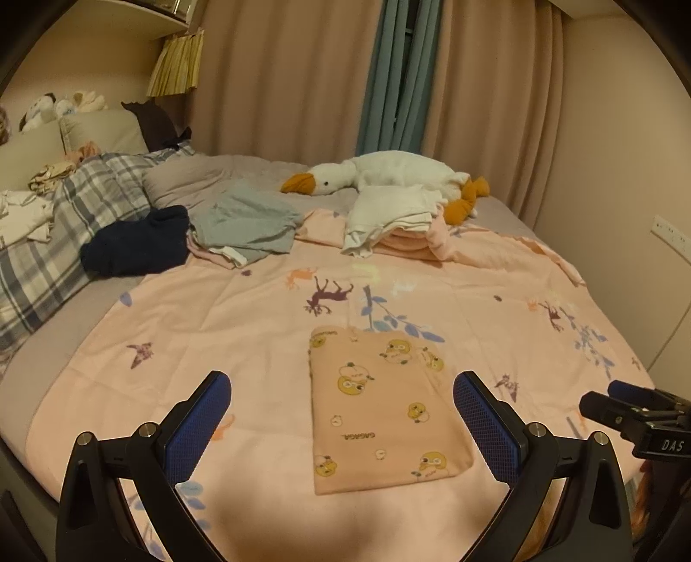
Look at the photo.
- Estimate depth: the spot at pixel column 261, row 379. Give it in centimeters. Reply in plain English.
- The camera is 32.8 centimetres from the spot at pixel column 261, row 379.
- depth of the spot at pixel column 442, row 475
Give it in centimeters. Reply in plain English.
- Estimated at 23.6 centimetres.
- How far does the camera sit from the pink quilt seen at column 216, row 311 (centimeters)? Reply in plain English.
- That's 41.8 centimetres.
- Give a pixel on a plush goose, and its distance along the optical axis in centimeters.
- column 389, row 177, 90.0 centimetres
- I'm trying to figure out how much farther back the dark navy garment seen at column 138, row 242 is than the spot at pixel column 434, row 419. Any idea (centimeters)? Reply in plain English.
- That's about 17.5 centimetres.
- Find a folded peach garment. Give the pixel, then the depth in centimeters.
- column 385, row 411, 28.7 centimetres
